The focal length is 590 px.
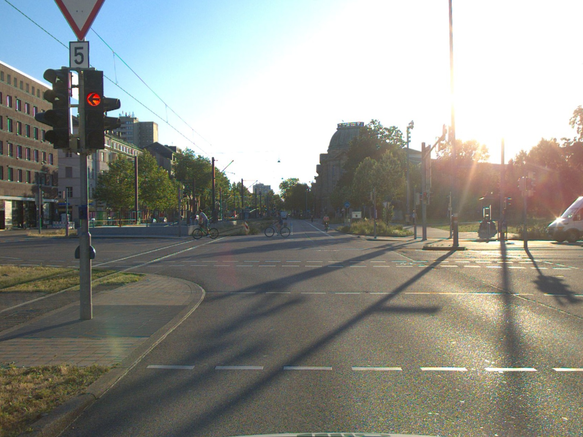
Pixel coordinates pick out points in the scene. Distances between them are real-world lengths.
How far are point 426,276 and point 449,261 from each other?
4849 millimetres

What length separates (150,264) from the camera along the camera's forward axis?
762 inches

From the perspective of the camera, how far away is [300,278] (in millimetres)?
14602

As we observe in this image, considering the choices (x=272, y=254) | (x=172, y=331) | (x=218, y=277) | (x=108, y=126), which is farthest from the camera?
(x=272, y=254)

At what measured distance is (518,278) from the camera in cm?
1460

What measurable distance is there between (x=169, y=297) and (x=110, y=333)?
11.1 ft

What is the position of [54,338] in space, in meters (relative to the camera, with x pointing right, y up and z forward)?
(-2.96, -1.43, 7.49)

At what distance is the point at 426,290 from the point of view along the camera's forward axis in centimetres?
1226

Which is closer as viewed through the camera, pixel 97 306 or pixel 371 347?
pixel 371 347

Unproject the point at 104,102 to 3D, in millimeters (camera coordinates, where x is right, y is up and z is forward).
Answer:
(-2650, 1568, 8444)

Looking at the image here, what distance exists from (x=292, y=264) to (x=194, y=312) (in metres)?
9.35

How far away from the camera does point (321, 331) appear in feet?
25.5

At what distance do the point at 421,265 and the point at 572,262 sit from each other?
5447 millimetres

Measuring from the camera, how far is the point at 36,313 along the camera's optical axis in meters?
9.38

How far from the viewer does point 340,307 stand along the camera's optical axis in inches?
391

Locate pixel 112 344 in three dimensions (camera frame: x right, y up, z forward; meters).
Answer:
(-2.14, -1.44, 7.14)

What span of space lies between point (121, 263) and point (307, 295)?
10415 millimetres

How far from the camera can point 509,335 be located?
753 centimetres

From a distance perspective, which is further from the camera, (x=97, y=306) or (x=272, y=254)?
(x=272, y=254)

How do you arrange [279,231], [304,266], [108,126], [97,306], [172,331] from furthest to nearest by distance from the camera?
[279,231]
[304,266]
[97,306]
[108,126]
[172,331]

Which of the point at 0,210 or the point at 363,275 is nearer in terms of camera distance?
the point at 363,275

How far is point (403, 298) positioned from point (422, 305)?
896 millimetres

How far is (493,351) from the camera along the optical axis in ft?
22.2
